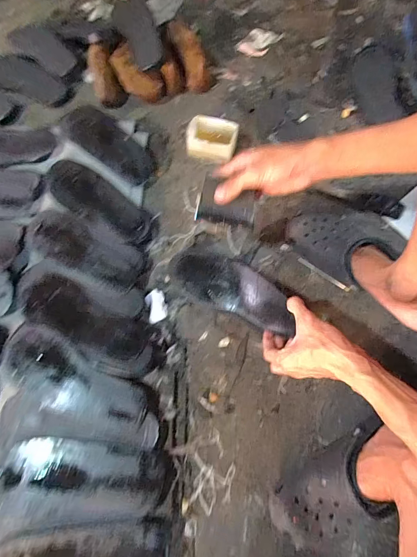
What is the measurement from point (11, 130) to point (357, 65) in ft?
2.580

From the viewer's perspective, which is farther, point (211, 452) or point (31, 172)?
point (31, 172)

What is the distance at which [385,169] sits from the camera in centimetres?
38.9

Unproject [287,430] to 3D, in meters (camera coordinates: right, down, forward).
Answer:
(0.127, 0.238, 0.523)

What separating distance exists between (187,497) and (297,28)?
41.12 inches

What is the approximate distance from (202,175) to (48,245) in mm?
329

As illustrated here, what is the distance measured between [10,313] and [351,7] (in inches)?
38.64

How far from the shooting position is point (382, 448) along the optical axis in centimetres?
43.6

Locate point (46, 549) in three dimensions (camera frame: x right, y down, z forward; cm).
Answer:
(-20.7, 34.4, 44.7)

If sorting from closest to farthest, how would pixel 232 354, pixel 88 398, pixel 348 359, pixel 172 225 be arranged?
pixel 348 359 → pixel 88 398 → pixel 232 354 → pixel 172 225

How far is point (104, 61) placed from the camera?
2.194 ft

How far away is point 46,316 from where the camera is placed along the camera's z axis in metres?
0.542

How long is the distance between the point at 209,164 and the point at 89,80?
37.7 cm

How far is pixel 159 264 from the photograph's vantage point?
612 mm

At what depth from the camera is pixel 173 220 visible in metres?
0.640

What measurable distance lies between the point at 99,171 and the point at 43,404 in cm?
43.6

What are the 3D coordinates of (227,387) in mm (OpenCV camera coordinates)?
(32, 173, 531)

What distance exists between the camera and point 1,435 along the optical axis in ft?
1.616

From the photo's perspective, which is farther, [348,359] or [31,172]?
[31,172]

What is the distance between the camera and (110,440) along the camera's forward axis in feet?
1.568

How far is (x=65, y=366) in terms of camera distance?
0.503 m

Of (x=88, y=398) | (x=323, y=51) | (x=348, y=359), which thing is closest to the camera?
(x=348, y=359)

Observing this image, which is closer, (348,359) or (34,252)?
(348,359)
